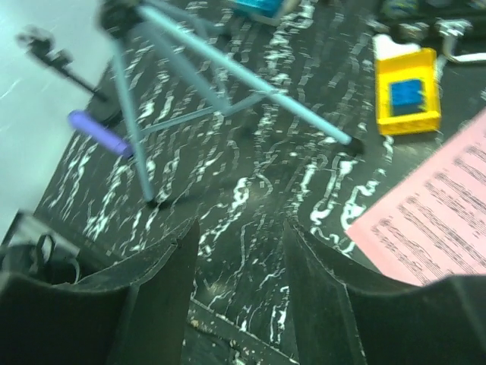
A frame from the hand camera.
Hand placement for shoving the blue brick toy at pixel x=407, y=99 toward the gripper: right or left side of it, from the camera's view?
right
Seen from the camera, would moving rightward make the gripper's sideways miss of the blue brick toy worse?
no
